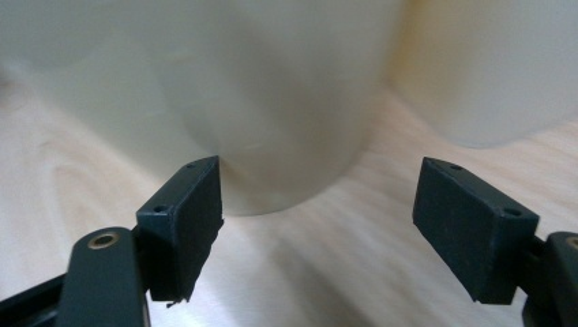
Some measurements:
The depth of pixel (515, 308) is 0.092 meters.
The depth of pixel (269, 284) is 0.127 meters.
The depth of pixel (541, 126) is 0.146 meters.
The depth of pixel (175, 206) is 0.066 meters.
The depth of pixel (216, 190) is 0.090 meters.
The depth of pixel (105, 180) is 0.169 meters.
